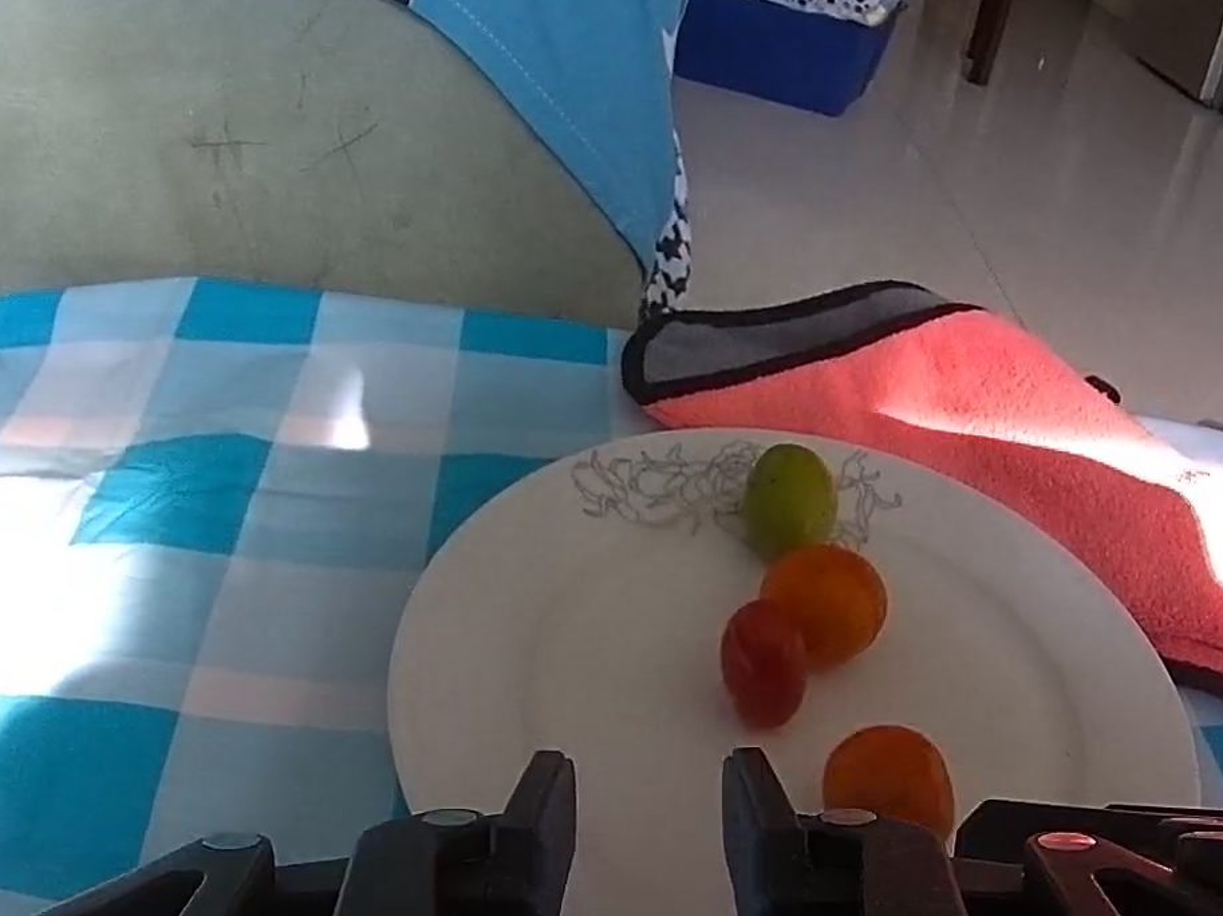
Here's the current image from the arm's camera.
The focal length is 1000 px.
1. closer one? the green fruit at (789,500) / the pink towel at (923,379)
the green fruit
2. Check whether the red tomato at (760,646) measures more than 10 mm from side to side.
yes
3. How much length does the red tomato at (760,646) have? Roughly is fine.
31 mm
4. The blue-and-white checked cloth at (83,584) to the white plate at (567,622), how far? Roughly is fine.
141 mm
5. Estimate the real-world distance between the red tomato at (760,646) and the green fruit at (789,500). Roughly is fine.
57 mm
